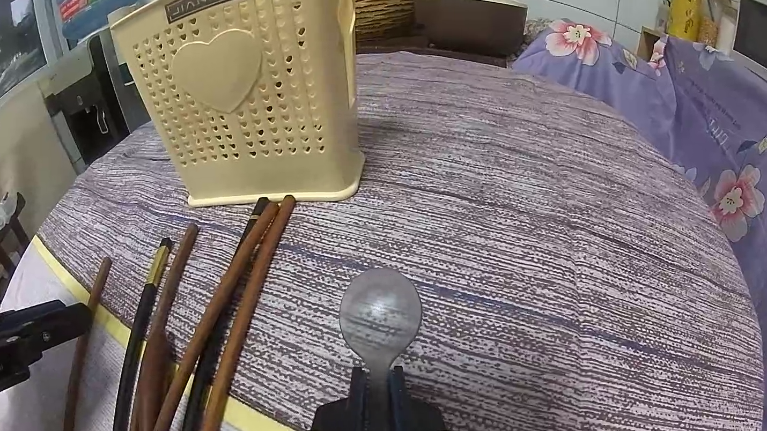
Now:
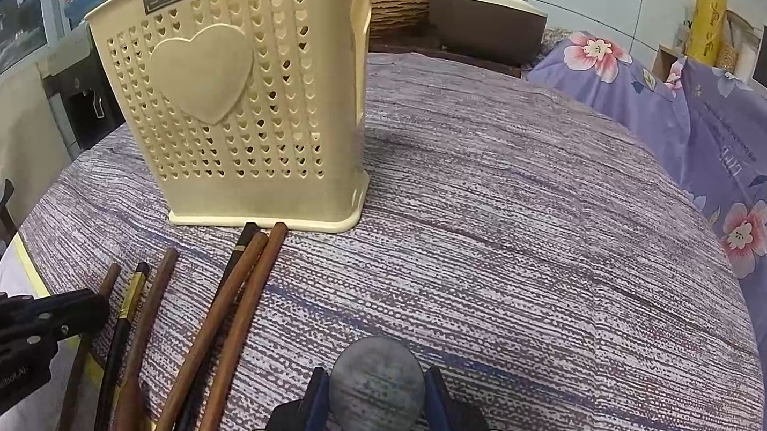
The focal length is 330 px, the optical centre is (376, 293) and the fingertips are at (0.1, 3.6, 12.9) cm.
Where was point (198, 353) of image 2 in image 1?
[219, 301]
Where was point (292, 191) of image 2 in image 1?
[298, 168]
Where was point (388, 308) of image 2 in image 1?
[385, 254]
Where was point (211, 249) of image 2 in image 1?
[228, 221]
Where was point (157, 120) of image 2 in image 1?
[179, 112]
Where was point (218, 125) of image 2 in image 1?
[232, 113]
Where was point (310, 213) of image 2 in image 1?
[314, 185]
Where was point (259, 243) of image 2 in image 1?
[271, 211]
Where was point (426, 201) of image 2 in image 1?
[415, 172]
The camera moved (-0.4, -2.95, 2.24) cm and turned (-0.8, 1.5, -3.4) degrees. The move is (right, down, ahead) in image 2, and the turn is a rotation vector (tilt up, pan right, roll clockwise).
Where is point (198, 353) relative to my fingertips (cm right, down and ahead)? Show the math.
Match in image 1: (219, 301)
Lens distortion: too large to triangulate
Estimated depth ≈ 12.7 cm
Right of the camera ≈ -7.7 cm
Down from the camera ≈ 2.6 cm
From the fingertips = (right, down, depth) - fingertips = (-7.7, 2.6, 12.7) - (0.1, 3.6, 12.9) = (-7.8, -1.0, -0.2) cm
Between the fingers? no
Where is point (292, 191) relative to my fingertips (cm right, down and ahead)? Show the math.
Match in image 1: (298, 168)
Lens distortion: too large to triangulate
Estimated depth ≈ 16.3 cm
Right of the camera ≈ -4.4 cm
Down from the camera ≈ -5.3 cm
From the fingertips = (right, down, depth) - fingertips = (-4.4, -5.3, 16.3) - (0.1, 3.6, 12.9) = (-4.5, -8.9, 3.4) cm
Between the fingers? no
